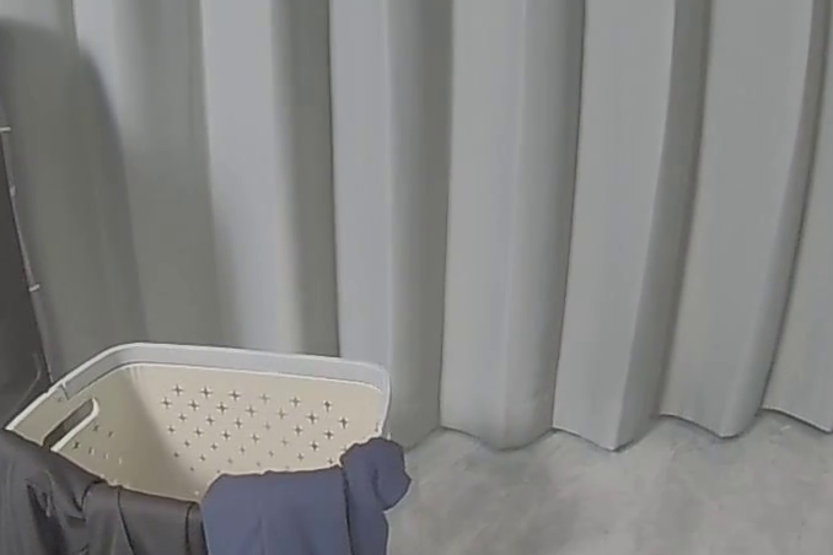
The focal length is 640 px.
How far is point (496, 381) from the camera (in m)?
1.081
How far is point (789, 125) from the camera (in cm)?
88.6
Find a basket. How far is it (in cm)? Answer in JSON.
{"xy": [148, 416], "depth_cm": 81.3}
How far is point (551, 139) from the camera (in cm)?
92.4
